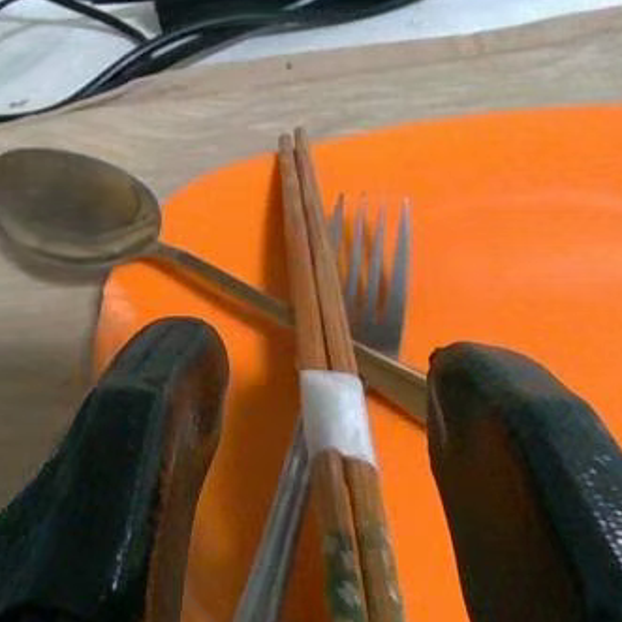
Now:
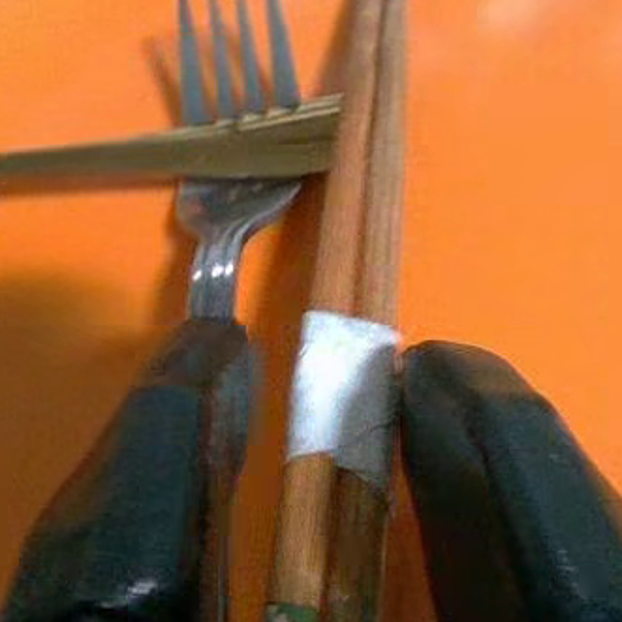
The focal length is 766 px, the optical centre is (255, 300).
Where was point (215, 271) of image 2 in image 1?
hidden
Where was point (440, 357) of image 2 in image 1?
on the gripper
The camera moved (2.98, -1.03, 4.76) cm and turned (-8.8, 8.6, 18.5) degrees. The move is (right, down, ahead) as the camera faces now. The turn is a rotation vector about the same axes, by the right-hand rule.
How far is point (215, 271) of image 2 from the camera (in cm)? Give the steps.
Same point in image 1: hidden, so can't triangulate
Estimated depth ≈ 13.7 cm
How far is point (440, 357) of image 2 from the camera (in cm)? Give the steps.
Same point in image 1: it moves with the camera, so can't triangulate
Estimated depth ≈ 9.1 cm
